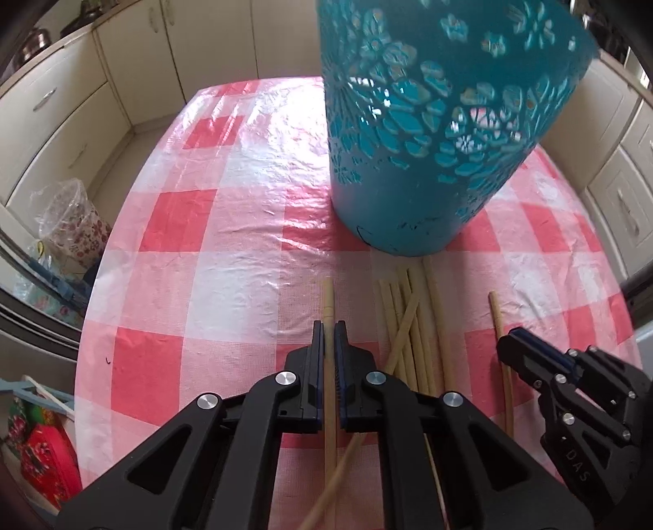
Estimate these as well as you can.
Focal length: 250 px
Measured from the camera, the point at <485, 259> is 6.1 in away.
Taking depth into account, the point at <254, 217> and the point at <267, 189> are 1.1 in apart.
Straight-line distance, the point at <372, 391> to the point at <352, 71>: 4.3 in.
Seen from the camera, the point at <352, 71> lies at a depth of 2.7 in.
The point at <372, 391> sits 2.9 in from the camera.
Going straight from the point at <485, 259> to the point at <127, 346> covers 9.8 in.
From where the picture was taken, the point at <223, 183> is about 6.9 in away.
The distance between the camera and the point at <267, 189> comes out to 6.9 in.
